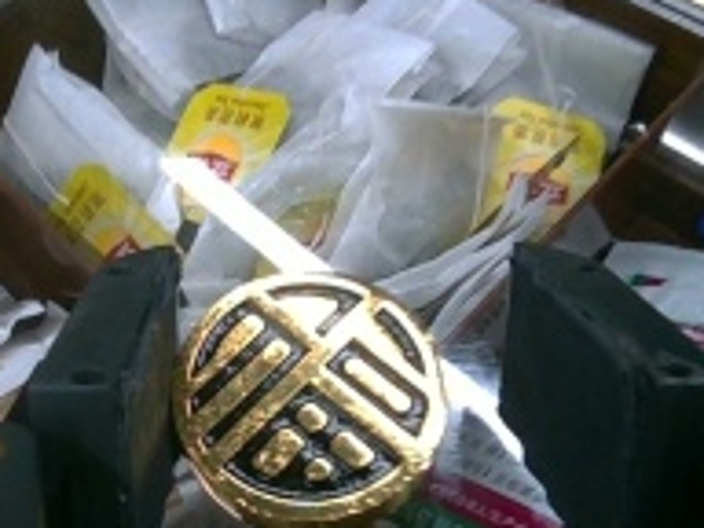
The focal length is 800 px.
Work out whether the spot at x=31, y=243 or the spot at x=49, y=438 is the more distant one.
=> spot at x=31, y=243
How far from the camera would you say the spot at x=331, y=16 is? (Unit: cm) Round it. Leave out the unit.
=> 19
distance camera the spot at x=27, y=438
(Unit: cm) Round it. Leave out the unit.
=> 7
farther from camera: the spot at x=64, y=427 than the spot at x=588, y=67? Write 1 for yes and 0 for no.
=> 0
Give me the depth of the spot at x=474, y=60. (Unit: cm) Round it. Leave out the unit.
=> 18
